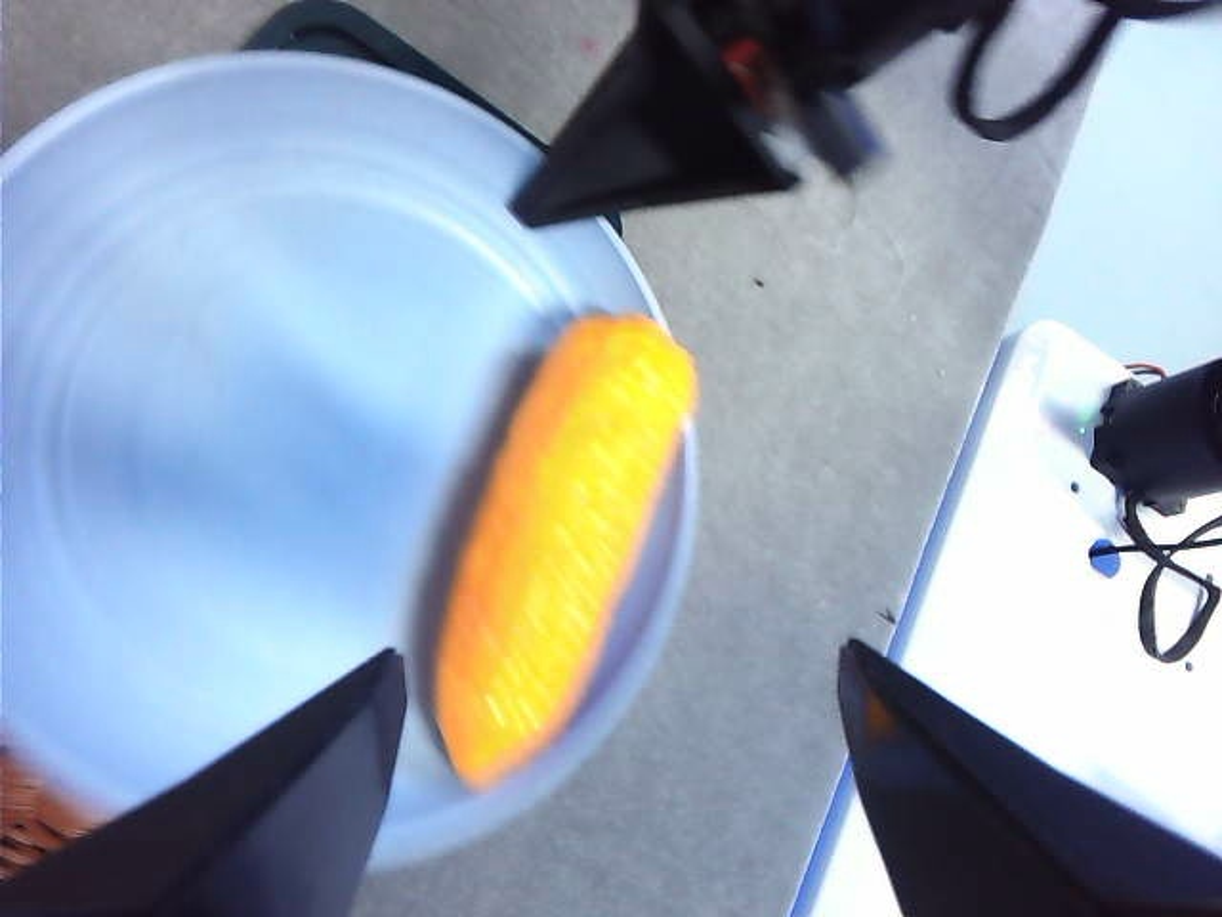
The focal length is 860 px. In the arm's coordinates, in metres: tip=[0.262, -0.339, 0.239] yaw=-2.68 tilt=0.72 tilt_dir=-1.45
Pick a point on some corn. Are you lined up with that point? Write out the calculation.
Corn: pixel (564, 537)
Spot straight below the gripper: (500, 705)
Offset right in the image ≈ 0.016 m
Offset up in the image ≈ 0.047 m
Image right, in the arm's axes = (cos(yaw), sin(yaw)) = (cos(-2.68), sin(-2.68)) = (-0.895, -0.445)
Image up, in the arm's axes = (-sin(yaw), cos(yaw)) = (0.445, -0.895)
Move = offset right * image right + offset up * image up = 0.016 * (-0.895, -0.445) + 0.047 * (0.445, -0.895) = (0.007, -0.049) m
Target = tip + move = (0.262, -0.339) + (0.007, -0.049) = (0.269, -0.388) m
Length of the move = sqrt(0.007^2 + (-0.049)^2) = 0.049 m
Lined up (within 0.02 m)? 0.049 >= 0.02, so no
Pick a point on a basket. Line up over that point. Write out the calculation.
Basket: pixel (23, 828)
Spot straight below the gripper: (500, 705)
Offset right in the image ≈ -0.119 m
Offset up in the image ≈ -0.031 m
Image right, in the arm's axes = (cos(yaw), sin(yaw)) = (cos(-2.68), sin(-2.68)) = (-0.895, -0.445)
Image up, in the arm's axes = (-sin(yaw), cos(yaw)) = (0.445, -0.895)
Move = offset right * image right + offset up * image up = -0.119 * (-0.895, -0.445) + (-0.031) * (0.445, -0.895) = (0.093, 0.081) m
Target = tip + move = (0.262, -0.339) + (0.093, 0.081) = (0.355, -0.258) m
Length of the move = sqrt(0.093^2 + 0.081^2) = 0.123 m
Lined up before the move (within 0.02 m)? 0.123 >= 0.02, so no
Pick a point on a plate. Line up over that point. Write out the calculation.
Plate: pixel (231, 440)
Spot straight below the gripper: (500, 705)
Offset right in the image ≈ -0.076 m
Offset up in the image ≈ 0.067 m
Image right, in the arm's axes = (cos(yaw), sin(yaw)) = (cos(-2.68), sin(-2.68)) = (-0.895, -0.445)
Image up, in the arm's axes = (-sin(yaw), cos(yaw)) = (0.445, -0.895)
Move = offset right * image right + offset up * image up = -0.076 * (-0.895, -0.445) + 0.067 * (0.445, -0.895) = (0.098, -0.026) m
Target = tip + move = (0.262, -0.339) + (0.098, -0.026) = (0.360, -0.365) m
Length of the move = sqrt(0.098^2 + (-0.026)^2) = 0.101 m
Lined up before the move (within 0.02 m)? 0.101 >= 0.02, so no
